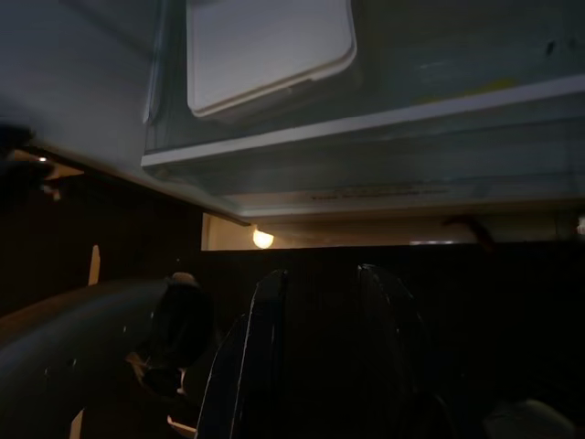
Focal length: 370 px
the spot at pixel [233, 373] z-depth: 3 inches.
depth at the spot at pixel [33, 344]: 10 inches.
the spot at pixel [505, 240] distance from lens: 20 inches.
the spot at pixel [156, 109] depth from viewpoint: 17 inches.
